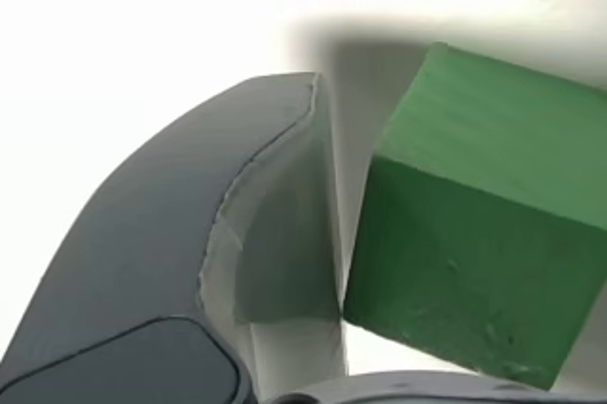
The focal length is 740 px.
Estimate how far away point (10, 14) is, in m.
0.181
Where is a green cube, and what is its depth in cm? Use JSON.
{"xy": [501, 171], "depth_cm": 11.3}
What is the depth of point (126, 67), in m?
0.177
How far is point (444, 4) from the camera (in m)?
0.137
